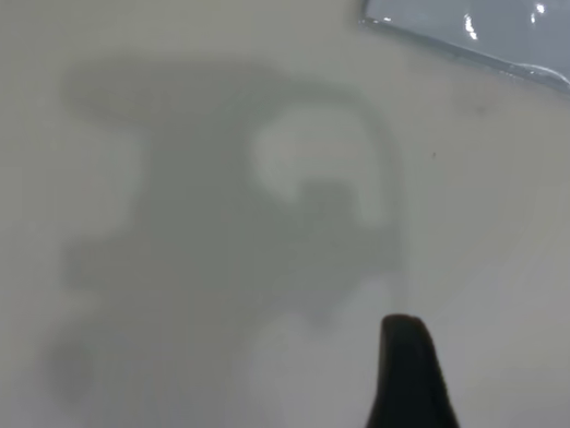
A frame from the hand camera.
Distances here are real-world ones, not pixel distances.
Could you work out the distance between pixel 515,151 and pixel 288,104? Roughly is fine.
=> 0.12 meters.
What's the depth of pixel 288,104 in this frame? Roughly is fine.
=> 0.32 meters.
Report the depth value at pixel 44,7. Roughly is fine.
=> 0.30 meters.
From the camera, how far is pixel 90,33? Roughly is fine.
=> 0.30 meters.
How far does the camera sit from pixel 515,151? Roughly is fine.
=> 0.33 meters.
How far does pixel 88,300 lie from the point of view of this shot? Roughly is fine.
=> 0.32 meters.
How far is pixel 44,7 from pixel 225,269? Roughly is fine.
=> 0.14 meters.
Please compute the straight-line distance between pixel 88,300 and pixel 527,347. Roughly is fine.
=> 0.22 meters.
